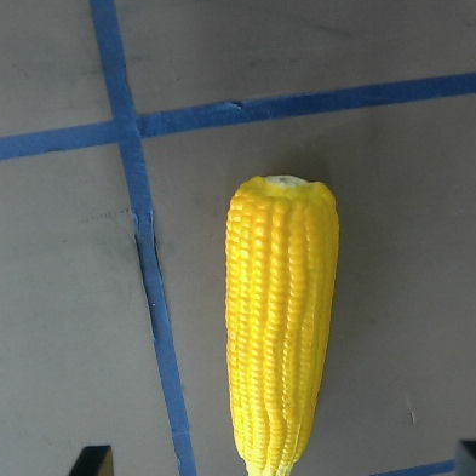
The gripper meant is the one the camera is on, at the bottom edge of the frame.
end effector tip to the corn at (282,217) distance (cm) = 10.5
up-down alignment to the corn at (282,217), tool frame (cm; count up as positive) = 6.5
